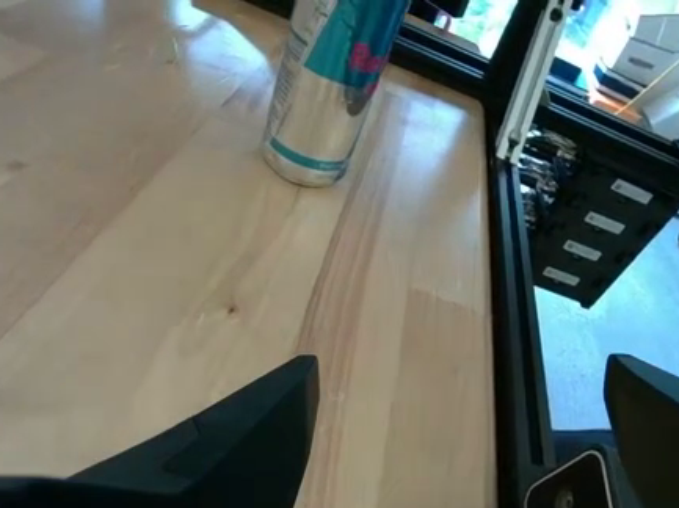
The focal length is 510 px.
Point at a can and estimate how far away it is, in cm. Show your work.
Pixel: (344, 30)
Edges: (281, 65), (369, 98)
Size in the image = √((369 - 281)² + (98 - 65)²) = 94 px
Physical size ≈ 4.9 cm
Depth = focal length × physical size / size in the image = 510 × 4.9 / 94 = 26.6 cm
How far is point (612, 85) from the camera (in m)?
2.755
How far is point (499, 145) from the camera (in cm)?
41.9
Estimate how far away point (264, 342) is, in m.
0.212
